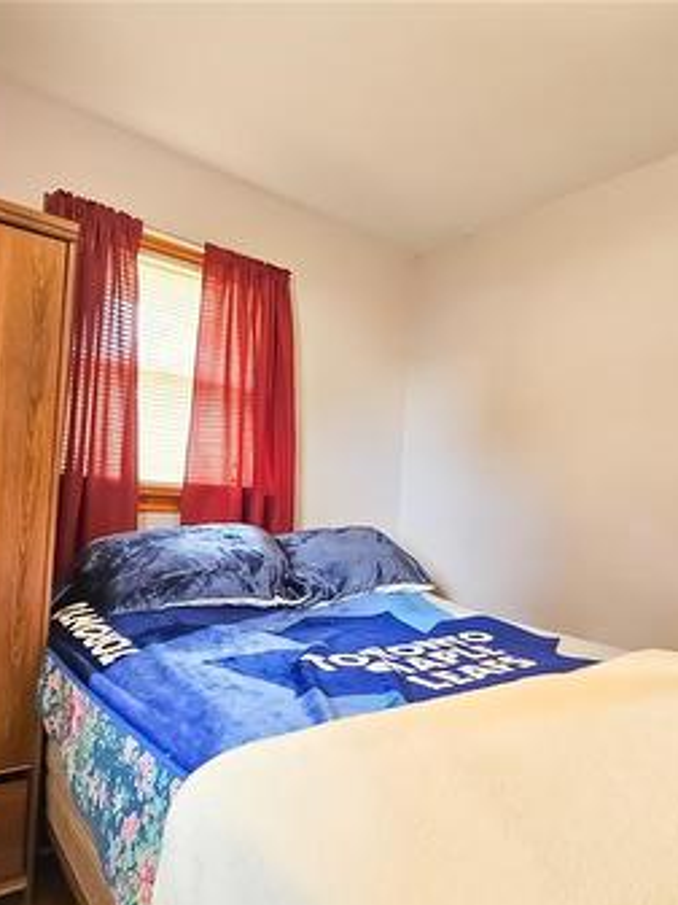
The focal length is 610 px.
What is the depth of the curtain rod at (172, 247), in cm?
236.3
